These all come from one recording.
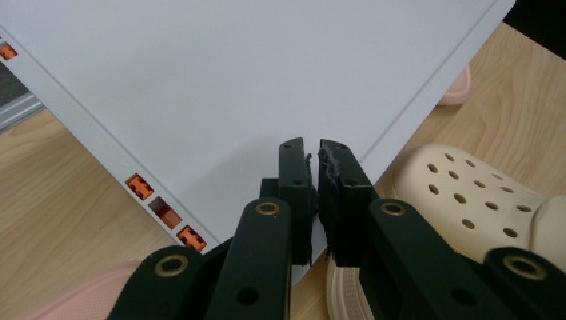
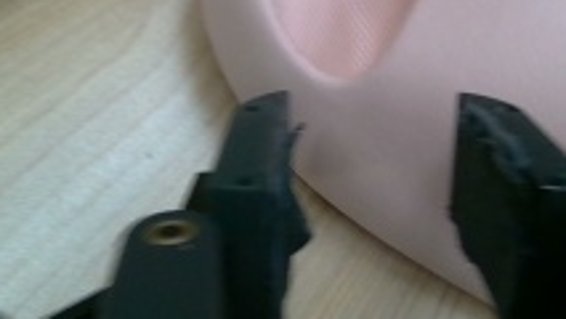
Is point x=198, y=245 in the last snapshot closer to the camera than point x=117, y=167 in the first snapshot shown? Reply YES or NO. YES.
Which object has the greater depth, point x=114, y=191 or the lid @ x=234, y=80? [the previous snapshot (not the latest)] Point x=114, y=191.
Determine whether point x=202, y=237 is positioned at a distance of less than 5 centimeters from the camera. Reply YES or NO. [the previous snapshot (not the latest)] NO.
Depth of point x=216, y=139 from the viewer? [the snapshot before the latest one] 9.8 centimeters.
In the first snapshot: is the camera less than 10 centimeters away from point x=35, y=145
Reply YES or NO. NO.
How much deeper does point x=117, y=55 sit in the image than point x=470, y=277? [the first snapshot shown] 7.0 centimeters.
